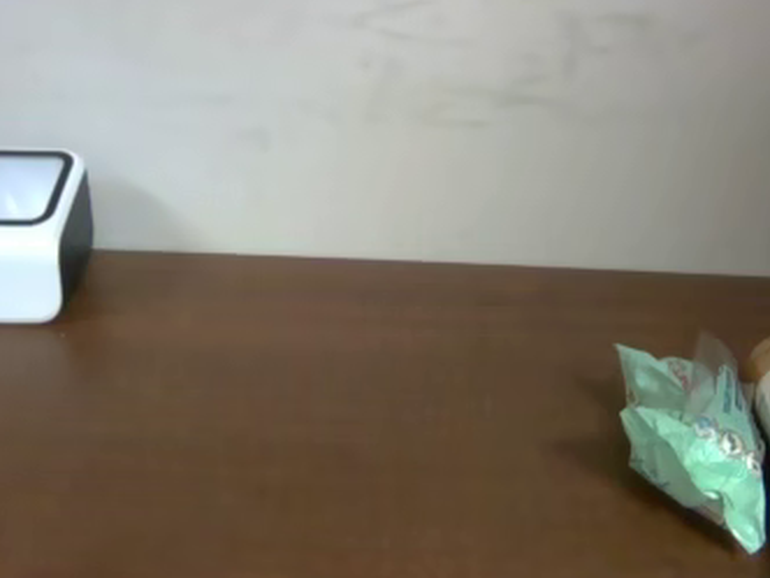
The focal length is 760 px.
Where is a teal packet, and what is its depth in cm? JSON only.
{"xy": [685, 416], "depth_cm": 36.0}
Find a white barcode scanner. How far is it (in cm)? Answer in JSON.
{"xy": [10, 240], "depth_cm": 49.4}
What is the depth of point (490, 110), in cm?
56.9
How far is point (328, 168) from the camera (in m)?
0.60
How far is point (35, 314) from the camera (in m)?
0.51
